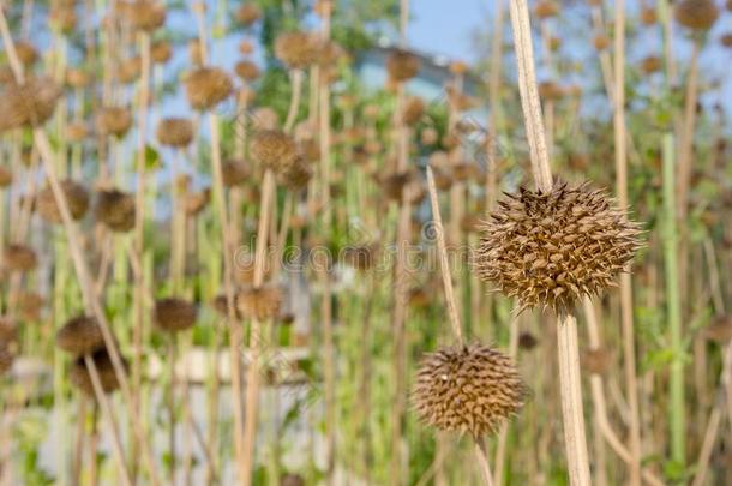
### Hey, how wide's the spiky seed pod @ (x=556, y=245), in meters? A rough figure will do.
0.05 meters

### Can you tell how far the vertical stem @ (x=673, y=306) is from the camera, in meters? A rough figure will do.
0.84 meters

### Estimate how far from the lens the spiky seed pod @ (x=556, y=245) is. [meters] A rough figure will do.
0.40 meters

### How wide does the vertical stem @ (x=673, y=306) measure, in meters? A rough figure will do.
0.01 meters

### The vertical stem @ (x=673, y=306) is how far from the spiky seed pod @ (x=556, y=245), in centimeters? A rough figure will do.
47 centimeters

